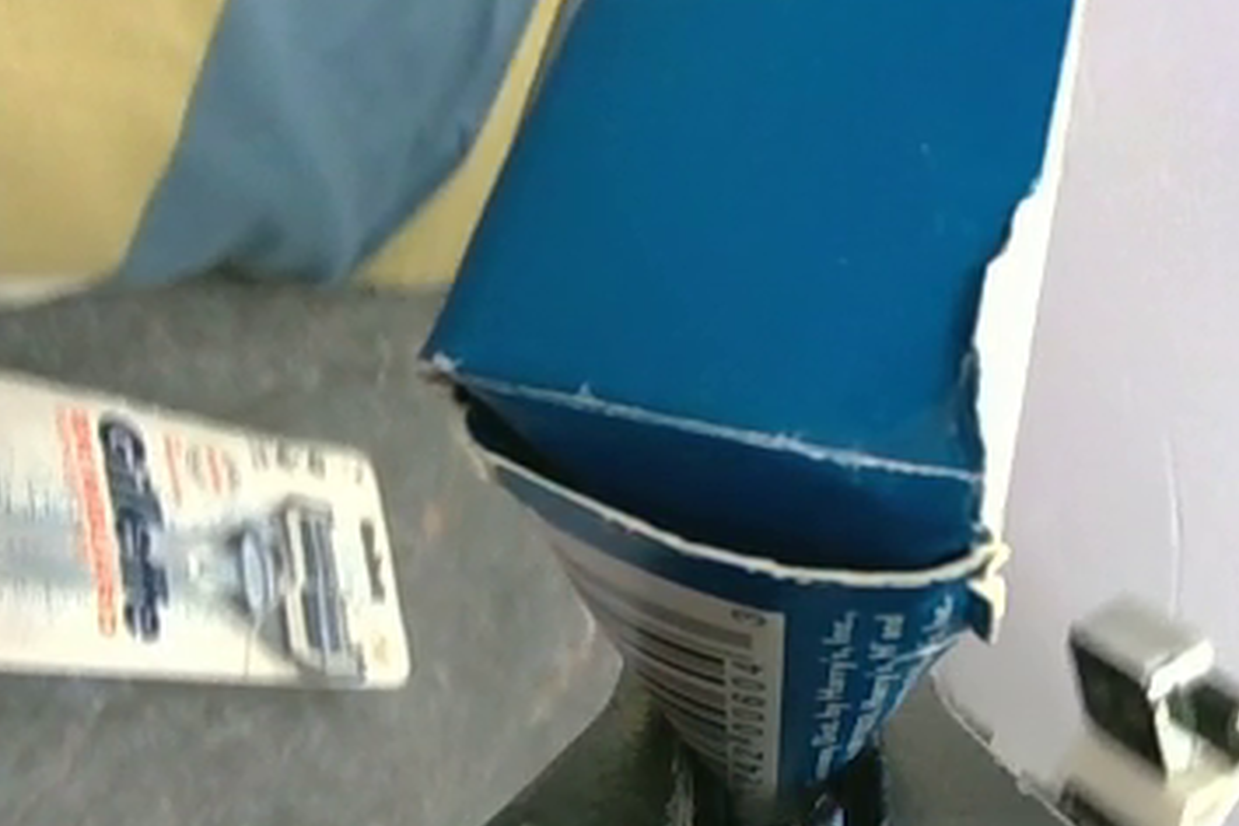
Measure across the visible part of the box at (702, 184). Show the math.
Physical size ≈ 2.8 cm
Opposite edges: (512, 154), (1044, 238)
Apparent size = √((1044 − 512)² + (238 − 154)²) = 539 px
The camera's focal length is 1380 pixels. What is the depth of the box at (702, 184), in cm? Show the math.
Depth = focal length × physical size / apparent size = 1380 × 2.8 / 539 = 7.2 cm
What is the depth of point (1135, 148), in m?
0.819
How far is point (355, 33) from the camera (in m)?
0.462
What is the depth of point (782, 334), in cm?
6.7
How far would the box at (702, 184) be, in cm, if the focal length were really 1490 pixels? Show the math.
Depth = focal length × physical size / apparent size = 1490 × 2.8 / 539 = 7.7 cm
